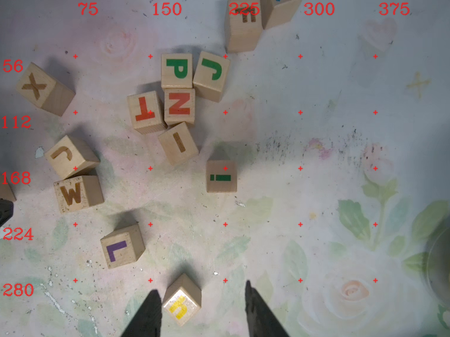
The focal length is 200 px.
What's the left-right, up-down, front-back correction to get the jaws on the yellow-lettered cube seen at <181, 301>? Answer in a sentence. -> I'd say 2 cm to the left, 10 cm down and 7 cm forward.
